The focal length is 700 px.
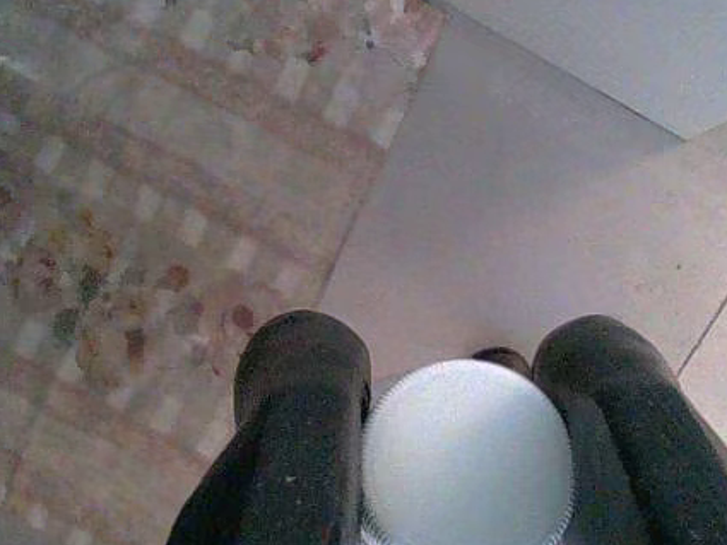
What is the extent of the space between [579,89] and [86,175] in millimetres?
459

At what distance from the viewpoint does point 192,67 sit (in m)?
0.657

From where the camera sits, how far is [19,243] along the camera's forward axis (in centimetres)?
69.8

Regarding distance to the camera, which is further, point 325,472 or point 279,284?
point 279,284

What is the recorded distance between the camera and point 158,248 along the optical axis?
2.218ft

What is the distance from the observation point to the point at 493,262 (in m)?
0.623

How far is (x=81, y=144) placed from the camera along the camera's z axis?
2.236ft

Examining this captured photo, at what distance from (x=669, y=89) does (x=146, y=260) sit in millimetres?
479

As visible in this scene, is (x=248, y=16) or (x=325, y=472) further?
(x=248, y=16)

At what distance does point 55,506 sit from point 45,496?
15mm

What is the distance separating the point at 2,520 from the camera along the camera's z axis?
72.4 centimetres

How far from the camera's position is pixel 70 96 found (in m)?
0.680

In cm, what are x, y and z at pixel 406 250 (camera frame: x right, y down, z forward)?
(3.9, -2.0, 63.7)

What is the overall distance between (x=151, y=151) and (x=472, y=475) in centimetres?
64.0

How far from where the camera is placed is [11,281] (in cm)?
70.2

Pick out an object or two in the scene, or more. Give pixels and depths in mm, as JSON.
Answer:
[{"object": "patterned mat", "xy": [113, 245], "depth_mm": 683}, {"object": "pale ribbed lid", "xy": [467, 475], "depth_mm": 80}]

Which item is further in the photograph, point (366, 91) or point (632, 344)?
point (366, 91)

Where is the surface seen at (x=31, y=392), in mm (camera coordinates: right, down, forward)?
(-328, 120, 708)
